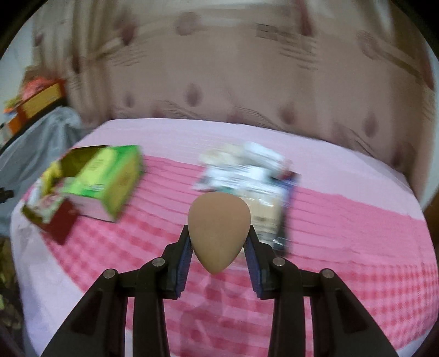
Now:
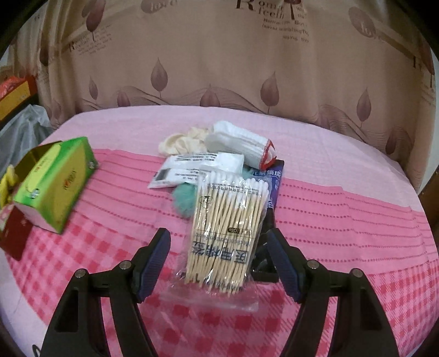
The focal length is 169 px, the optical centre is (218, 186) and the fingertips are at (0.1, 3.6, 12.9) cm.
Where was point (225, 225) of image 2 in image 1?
[253, 219]
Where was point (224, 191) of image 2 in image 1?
[252, 193]
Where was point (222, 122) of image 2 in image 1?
[251, 143]
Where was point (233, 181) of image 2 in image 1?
[258, 186]
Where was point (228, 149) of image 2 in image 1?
[255, 163]
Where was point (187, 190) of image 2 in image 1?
[226, 192]
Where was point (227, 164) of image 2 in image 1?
[257, 175]
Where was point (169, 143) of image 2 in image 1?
[209, 155]
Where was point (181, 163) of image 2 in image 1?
[220, 171]
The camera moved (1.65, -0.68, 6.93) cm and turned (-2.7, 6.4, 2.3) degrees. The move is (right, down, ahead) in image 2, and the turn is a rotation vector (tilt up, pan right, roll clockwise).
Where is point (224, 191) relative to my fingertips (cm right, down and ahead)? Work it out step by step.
In image 1: (252, 193)
Lens distortion: small
With the camera's turn undone = (252, 193) rotated by (2.7, -6.4, -2.3) degrees = (233, 184)
Parallax in x = 233 − 224 = 9 px, too small to triangulate
Estimated depth ≈ 14.3 cm
Right of the camera = (x − centre x) × depth ÷ focal length = (224 − 218) × 14.3 ÷ 169 = 0.5 cm
Down from the camera = (y − centre y) × depth ÷ focal length = (191 − 186) × 14.3 ÷ 169 = 0.4 cm
From the fingertips = (right, down, depth) − fingertips = (0.5, 0.4, 14.3) − (0.1, 3.6, 12.9) = (0.4, -3.2, 1.4) cm
Would closing now pinch that exact spot? no
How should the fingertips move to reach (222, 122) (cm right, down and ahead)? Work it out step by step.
In image 1: (251, 143)
Lens distortion: too large to triangulate
Estimated depth ≈ 18.0 cm
Right of the camera ≈ 0.5 cm
Down from the camera ≈ -7.1 cm
From the fingertips = (right, down, depth) − fingertips = (0.5, -7.1, 18.0) − (0.1, 3.6, 12.9) = (0.4, -10.7, 5.1) cm
Would closing now pinch that exact spot? no
